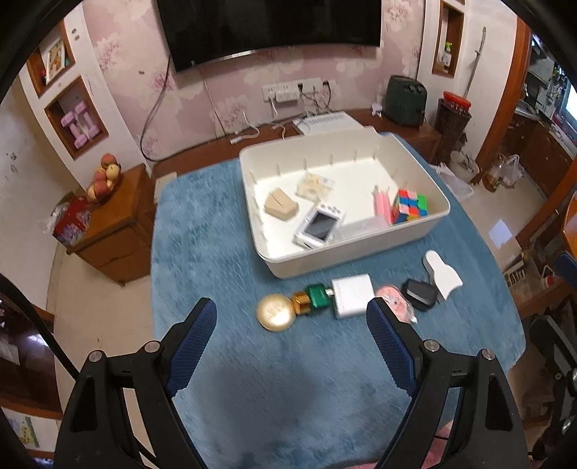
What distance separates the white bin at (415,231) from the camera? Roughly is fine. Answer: 30 centimetres
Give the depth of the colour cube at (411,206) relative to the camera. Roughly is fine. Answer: 32 centimetres
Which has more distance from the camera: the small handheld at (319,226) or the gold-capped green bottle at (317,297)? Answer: the small handheld
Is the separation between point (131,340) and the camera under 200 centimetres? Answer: yes
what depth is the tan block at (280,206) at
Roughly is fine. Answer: 37 centimetres
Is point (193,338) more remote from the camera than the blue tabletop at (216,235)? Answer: no
